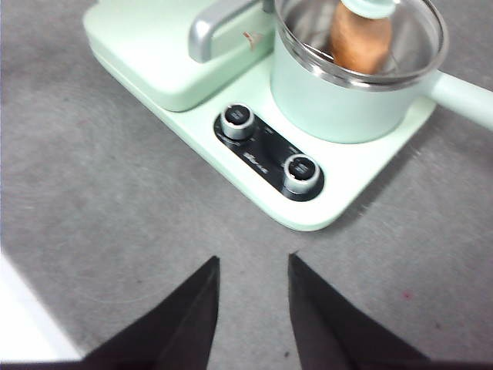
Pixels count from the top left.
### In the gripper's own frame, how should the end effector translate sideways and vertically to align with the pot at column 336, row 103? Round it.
Right: 7 cm; up: 3 cm

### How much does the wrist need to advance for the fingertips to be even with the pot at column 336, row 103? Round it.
21 cm

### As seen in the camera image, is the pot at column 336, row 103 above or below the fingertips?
Above

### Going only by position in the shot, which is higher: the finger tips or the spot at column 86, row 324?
The finger tips

